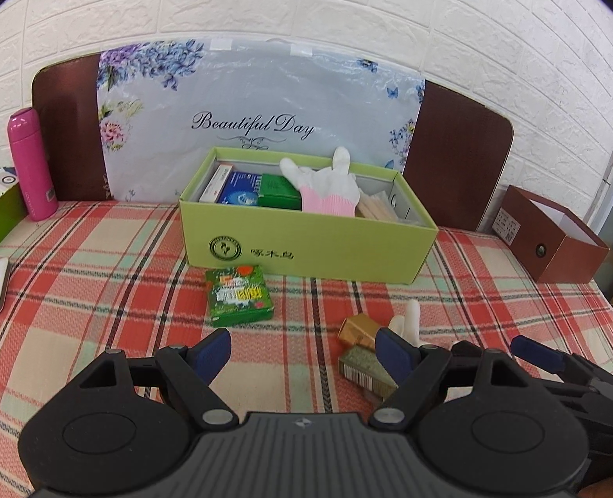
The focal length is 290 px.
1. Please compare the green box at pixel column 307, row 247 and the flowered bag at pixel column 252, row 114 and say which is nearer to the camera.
the green box
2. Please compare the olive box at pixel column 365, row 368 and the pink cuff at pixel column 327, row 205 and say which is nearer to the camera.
the olive box
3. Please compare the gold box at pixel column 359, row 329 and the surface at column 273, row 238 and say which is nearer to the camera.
the gold box at pixel column 359, row 329
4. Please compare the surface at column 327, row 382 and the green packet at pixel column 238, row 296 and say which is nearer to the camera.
the surface at column 327, row 382
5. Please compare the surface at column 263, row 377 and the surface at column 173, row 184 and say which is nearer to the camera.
the surface at column 263, row 377
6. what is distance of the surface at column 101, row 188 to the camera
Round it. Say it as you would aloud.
sixteen inches
